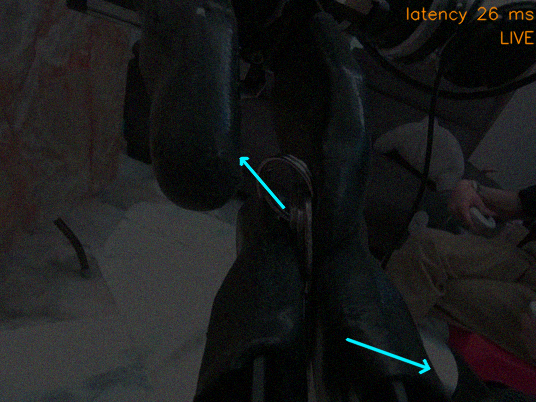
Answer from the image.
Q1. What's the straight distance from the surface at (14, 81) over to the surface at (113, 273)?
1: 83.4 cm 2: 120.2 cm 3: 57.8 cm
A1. 3

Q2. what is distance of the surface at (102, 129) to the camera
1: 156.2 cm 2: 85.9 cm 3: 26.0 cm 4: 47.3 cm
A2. 2

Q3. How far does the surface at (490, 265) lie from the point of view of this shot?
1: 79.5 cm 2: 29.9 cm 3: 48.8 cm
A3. 1

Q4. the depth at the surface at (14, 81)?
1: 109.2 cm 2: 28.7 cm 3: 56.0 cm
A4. 3

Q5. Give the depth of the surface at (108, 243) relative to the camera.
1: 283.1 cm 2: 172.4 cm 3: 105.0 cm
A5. 3

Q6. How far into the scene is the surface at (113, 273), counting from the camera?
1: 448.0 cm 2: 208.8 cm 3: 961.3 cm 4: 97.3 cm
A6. 4

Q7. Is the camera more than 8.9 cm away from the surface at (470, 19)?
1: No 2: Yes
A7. 2

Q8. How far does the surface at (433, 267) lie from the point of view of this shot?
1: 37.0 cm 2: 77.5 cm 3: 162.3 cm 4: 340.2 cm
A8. 2

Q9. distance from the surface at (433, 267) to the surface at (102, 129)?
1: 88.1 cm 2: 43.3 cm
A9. 1

